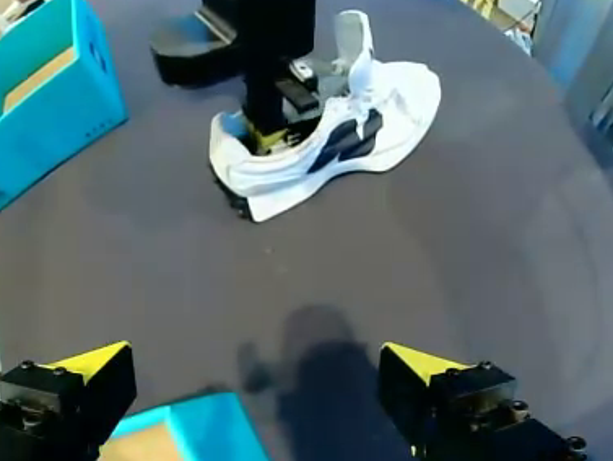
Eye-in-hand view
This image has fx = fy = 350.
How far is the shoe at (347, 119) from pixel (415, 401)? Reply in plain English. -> roughly 27.6 centimetres
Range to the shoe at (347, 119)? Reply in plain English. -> Somewhere near 31.5 centimetres.
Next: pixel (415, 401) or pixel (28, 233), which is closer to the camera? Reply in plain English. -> Pixel (415, 401) sits closer.
